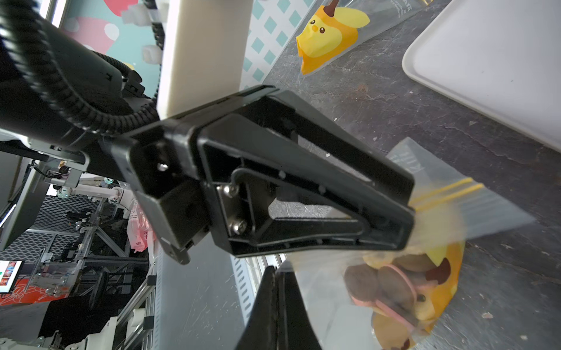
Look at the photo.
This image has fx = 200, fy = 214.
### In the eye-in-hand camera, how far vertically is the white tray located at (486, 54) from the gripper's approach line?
3.8 inches up in the wrist view.

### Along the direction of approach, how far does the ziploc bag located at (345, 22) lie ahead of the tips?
Close to 11.5 inches.

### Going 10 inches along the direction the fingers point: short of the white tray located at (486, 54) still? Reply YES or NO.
NO

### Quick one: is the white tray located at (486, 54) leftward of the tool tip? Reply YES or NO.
NO

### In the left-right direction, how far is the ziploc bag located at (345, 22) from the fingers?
4.0 inches to the right, more or less.

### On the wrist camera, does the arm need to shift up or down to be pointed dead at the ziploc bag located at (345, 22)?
Move the hand up.

